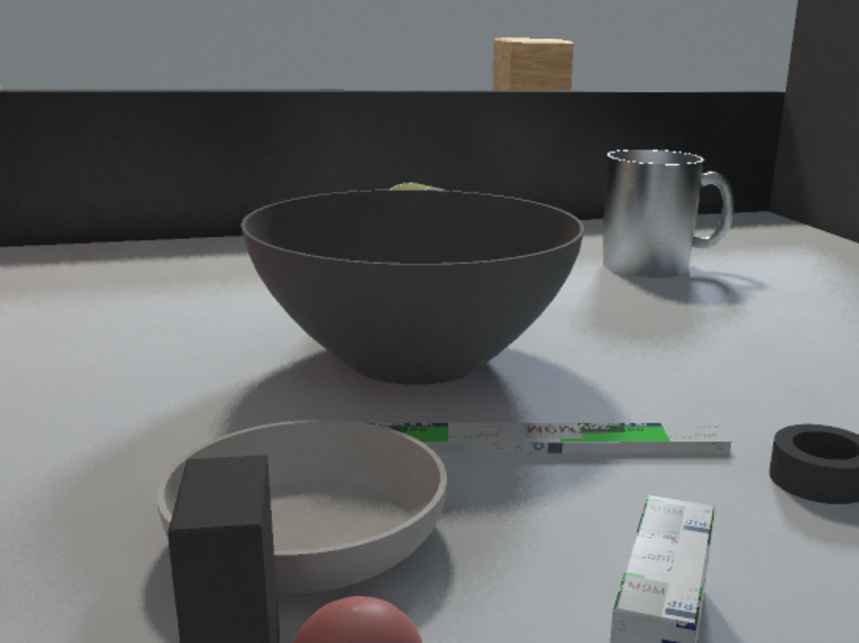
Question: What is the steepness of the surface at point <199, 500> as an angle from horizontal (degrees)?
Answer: 0

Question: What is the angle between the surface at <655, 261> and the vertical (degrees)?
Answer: 3

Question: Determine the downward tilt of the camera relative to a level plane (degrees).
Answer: 18

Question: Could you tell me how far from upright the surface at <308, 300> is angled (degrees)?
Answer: 26

